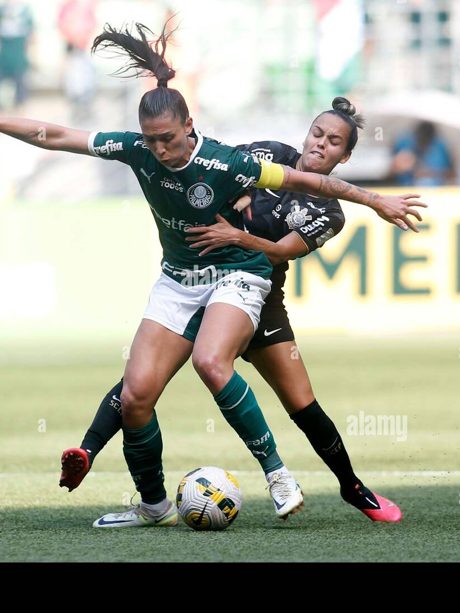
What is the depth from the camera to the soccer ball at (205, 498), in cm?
553.9
